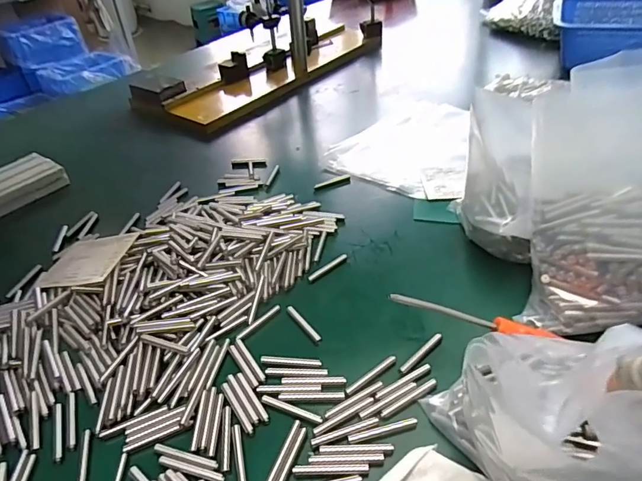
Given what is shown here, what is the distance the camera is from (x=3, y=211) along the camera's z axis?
72.8 centimetres

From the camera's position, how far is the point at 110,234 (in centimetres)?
67.5

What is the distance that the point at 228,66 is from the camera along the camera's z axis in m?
1.08

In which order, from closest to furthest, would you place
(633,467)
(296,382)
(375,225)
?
(633,467), (296,382), (375,225)

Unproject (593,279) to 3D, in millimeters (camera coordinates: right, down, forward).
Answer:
(241, 34, 421)

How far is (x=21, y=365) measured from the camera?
477 mm

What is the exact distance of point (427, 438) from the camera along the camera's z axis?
0.38m

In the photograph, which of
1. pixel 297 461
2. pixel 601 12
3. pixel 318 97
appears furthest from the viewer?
pixel 601 12

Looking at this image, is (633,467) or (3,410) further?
(3,410)

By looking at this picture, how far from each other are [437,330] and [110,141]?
0.73 m

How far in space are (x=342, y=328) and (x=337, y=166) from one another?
33.9 cm

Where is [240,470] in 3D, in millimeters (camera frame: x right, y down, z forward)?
(-64, 182, 376)

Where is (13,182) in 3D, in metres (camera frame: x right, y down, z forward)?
(-0.499, -0.095, 0.770)

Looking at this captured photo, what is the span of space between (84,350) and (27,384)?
0.06 m

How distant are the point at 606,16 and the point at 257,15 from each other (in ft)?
2.72

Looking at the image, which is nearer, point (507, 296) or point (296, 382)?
point (296, 382)

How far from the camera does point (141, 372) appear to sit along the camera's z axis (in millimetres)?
455

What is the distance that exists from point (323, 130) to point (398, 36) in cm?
101.4

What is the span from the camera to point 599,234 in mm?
423

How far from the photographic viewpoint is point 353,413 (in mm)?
404

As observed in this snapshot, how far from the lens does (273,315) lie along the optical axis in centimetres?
50.9

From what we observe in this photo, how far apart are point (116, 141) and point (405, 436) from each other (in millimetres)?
778

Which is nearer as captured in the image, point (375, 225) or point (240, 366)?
point (240, 366)
